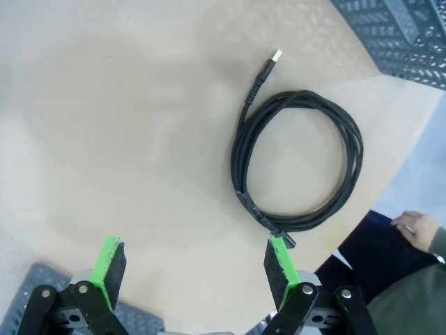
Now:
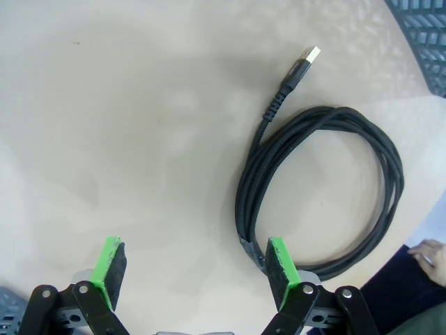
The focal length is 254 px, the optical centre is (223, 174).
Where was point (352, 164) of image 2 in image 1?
[317, 133]
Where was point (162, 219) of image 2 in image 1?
[176, 182]
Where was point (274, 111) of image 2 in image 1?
[253, 97]
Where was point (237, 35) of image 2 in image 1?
[223, 46]
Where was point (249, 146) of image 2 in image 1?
[236, 123]
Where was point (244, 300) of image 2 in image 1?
[243, 250]
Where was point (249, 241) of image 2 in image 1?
[242, 192]
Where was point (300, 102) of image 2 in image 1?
[270, 89]
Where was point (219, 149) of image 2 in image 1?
[215, 126]
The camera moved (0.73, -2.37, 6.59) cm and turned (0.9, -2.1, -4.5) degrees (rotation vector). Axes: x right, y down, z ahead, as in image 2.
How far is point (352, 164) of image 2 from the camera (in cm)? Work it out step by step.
In image 1: (317, 133)
Lens distortion: too large to triangulate
Estimated depth ≈ 18.9 cm
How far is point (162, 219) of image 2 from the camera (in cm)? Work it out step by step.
In image 1: (176, 182)
Lens distortion: small
Without the rotation = (176, 182) rotated by (-0.9, 2.1, 4.5) degrees = (185, 183)
Parallax in y = 183 − 219 = -36 px
Pixels from centre = 183 − 174 = 9 px
Depth = (focal length × move down − pixels from centre × move ahead) / parallax = (254 × (-2.37) − 9 × 6.59) / (-36) = (-601.98 − 59.31) / (-36) = -661.29 / (-36) = 18.4 cm
